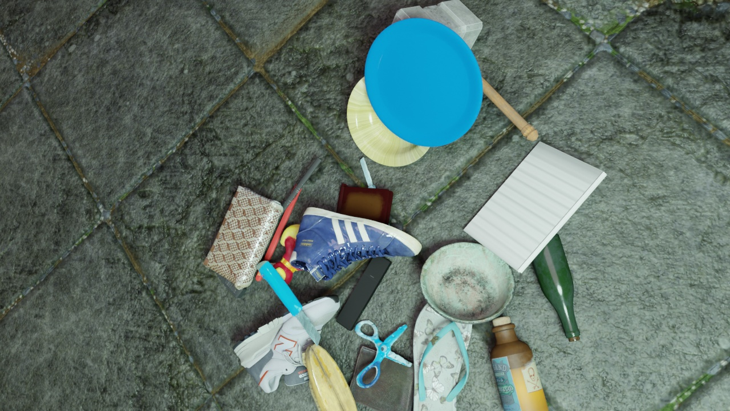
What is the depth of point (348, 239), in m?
0.895
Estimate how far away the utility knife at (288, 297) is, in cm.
93.5
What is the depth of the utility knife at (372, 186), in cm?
101.5
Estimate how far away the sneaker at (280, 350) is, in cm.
97.1
